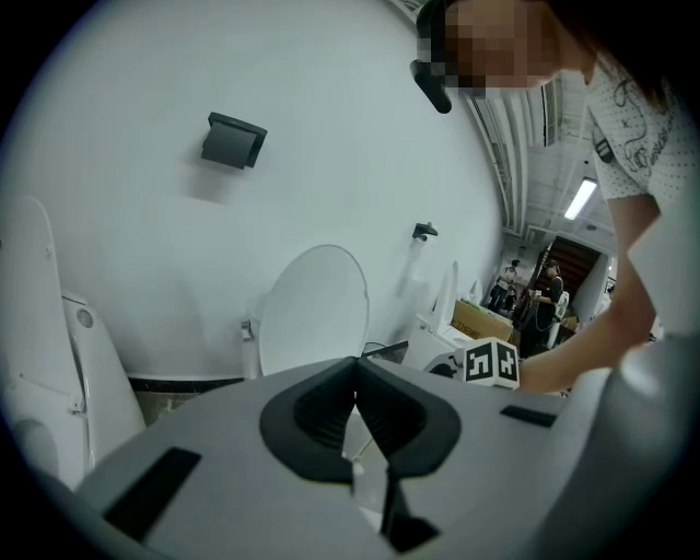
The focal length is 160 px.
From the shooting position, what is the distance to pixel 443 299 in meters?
1.03

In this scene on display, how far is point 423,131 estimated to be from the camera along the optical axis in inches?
31.27

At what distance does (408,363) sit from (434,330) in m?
0.36

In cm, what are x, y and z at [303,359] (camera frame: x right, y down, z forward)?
(-13.7, 23.4, 43.6)

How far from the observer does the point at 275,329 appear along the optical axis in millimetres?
370

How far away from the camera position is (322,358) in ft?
1.57

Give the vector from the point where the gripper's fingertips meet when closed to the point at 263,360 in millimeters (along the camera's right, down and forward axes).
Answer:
(-225, 150, 245)

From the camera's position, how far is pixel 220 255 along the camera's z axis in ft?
1.56

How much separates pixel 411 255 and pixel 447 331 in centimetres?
63.6

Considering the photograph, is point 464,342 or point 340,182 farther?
point 464,342

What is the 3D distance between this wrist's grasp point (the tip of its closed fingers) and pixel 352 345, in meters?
0.47

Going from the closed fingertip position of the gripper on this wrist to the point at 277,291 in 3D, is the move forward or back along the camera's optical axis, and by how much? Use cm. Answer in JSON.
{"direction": "forward", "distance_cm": 25.3}

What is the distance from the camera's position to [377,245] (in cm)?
88.6

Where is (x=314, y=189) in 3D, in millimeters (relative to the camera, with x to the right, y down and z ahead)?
(-144, -346, 593)

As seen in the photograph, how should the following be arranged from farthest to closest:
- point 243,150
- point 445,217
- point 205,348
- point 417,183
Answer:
point 445,217, point 417,183, point 205,348, point 243,150

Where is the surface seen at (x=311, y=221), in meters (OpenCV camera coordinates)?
(-0.160, -0.227, 0.631)

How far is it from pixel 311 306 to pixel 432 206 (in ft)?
3.70

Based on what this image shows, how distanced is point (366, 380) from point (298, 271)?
338 mm

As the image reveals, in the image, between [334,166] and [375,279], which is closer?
[334,166]

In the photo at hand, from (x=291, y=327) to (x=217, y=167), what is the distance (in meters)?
0.55

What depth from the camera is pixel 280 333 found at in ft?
1.25

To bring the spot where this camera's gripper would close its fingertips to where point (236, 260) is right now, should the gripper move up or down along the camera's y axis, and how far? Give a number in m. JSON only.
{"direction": "up", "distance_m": 0.115}

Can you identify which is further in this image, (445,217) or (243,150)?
(445,217)

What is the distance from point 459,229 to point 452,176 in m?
0.56

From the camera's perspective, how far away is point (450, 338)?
100.7 centimetres

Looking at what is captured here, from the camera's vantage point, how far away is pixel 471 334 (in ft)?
4.36

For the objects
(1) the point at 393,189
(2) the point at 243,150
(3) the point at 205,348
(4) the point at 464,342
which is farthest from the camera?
(4) the point at 464,342
